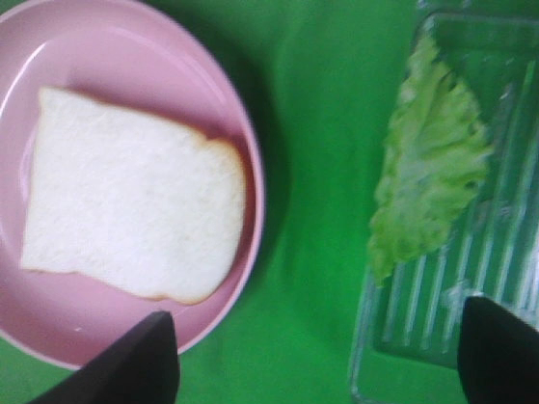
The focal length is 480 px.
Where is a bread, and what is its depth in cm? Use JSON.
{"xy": [136, 206], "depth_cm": 26.3}
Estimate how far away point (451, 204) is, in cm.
26.1
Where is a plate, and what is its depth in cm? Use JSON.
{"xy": [119, 52], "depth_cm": 27.4}
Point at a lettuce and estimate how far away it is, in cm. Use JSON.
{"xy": [438, 148], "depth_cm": 25.3}
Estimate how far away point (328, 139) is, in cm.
26.9
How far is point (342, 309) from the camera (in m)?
0.285
